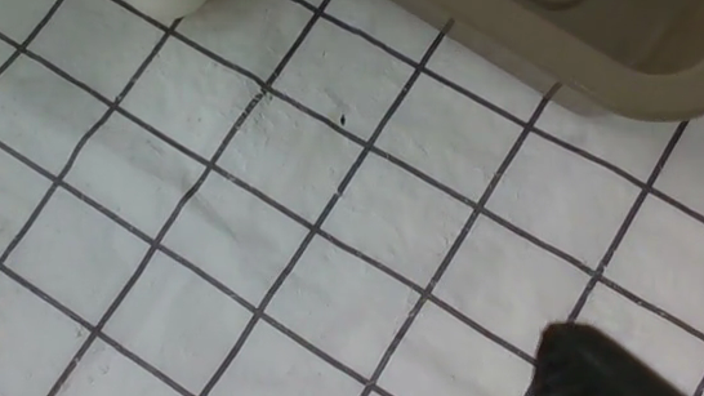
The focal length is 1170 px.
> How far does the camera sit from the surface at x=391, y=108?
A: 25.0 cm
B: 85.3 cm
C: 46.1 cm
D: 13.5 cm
C: 46.1 cm
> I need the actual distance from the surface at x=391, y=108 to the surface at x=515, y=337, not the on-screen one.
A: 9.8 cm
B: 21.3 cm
A: 9.8 cm
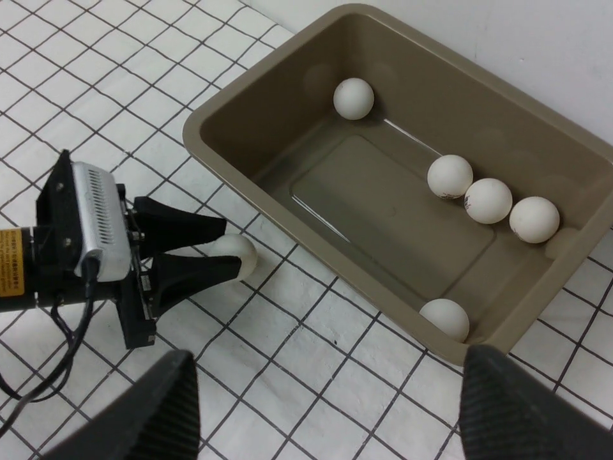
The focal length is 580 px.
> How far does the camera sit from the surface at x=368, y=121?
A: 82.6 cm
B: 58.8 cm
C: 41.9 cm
B: 58.8 cm
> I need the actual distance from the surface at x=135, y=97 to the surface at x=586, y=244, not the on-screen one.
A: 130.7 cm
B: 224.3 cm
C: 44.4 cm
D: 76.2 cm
C: 44.4 cm
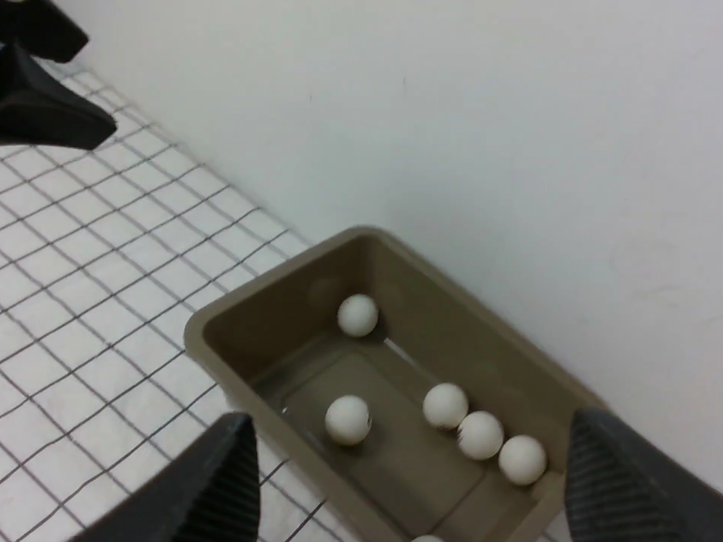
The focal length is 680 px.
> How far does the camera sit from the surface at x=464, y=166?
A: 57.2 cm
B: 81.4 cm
A: 57.2 cm
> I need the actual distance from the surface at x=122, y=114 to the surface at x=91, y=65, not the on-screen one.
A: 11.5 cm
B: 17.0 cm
A: 11.5 cm
